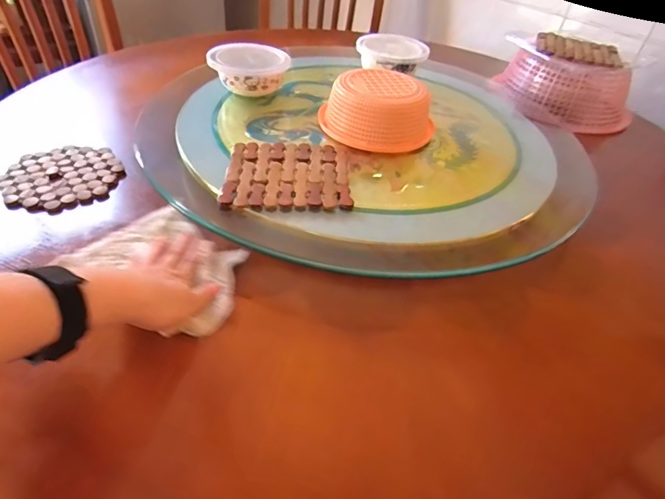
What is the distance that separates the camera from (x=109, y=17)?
1.249 m

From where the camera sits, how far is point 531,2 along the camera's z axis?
1216mm

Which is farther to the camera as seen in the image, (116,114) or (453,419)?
(116,114)

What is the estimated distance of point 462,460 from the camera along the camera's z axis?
354 millimetres

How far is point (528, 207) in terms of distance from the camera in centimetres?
55.9

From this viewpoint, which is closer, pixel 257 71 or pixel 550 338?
pixel 550 338

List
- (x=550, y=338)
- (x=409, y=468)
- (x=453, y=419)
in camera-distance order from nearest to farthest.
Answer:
(x=409, y=468)
(x=453, y=419)
(x=550, y=338)

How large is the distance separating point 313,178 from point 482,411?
0.317 meters

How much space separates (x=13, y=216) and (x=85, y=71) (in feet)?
1.149

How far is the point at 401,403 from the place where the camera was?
39.4 cm

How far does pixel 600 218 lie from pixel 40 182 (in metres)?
1.198

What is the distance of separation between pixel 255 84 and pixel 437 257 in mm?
402

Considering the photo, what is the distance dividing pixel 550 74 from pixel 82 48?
1.228 metres

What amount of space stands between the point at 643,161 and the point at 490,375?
0.909m

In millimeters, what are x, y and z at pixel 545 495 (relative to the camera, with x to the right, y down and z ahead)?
(160, 186, 336)

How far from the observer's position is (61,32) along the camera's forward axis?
1.186 metres

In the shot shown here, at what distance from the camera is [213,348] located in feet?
1.358

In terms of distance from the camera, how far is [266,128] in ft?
2.111

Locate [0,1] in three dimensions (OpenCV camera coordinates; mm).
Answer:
(-817, -611, 1063)

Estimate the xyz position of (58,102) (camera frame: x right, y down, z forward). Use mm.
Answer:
(-511, -273, 807)

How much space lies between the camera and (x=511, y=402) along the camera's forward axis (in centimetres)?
40.2

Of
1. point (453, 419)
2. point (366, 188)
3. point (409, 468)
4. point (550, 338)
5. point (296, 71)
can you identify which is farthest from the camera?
point (296, 71)

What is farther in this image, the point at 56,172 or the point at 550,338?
the point at 56,172
